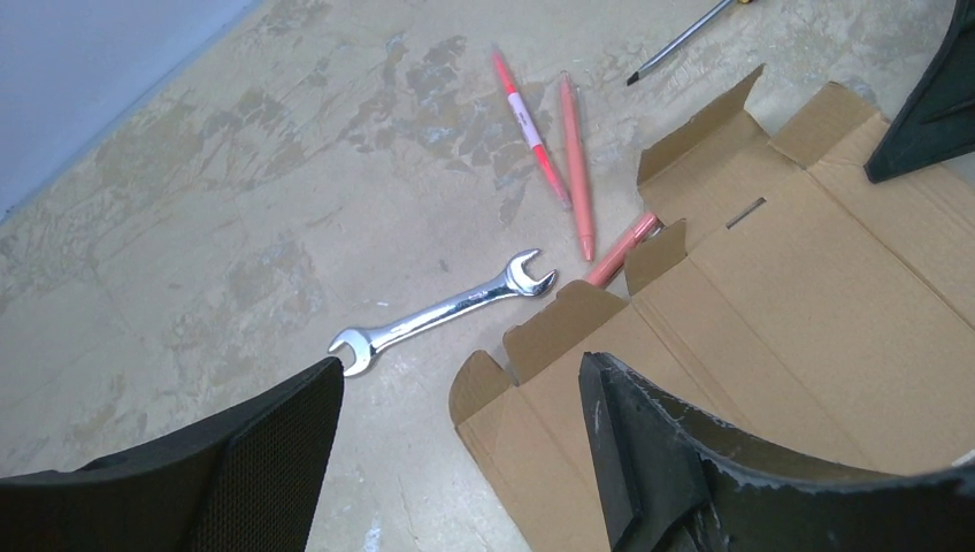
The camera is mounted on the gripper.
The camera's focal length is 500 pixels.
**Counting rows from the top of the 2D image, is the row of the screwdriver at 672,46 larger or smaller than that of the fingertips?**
smaller

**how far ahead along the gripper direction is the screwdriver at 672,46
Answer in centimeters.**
approx. 27.7 cm

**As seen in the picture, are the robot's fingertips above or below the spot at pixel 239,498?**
above

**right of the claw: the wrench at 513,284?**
yes

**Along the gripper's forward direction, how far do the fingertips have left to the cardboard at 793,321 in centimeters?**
approx. 9.9 cm

